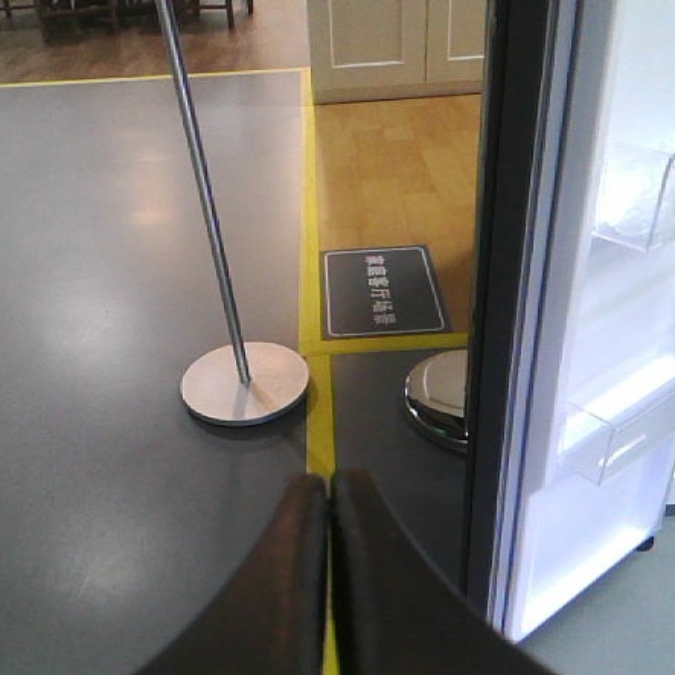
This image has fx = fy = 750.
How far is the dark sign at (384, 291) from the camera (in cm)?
189.8
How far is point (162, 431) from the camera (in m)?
1.521
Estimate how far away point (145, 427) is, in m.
1.539
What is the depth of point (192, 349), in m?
1.762
